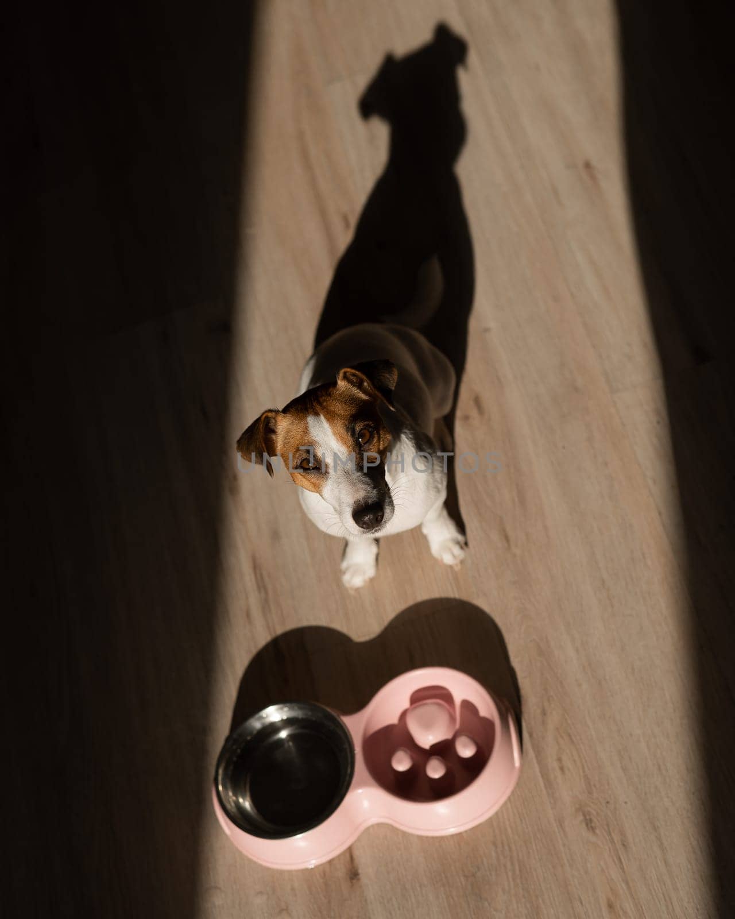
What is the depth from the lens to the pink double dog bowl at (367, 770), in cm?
188.3
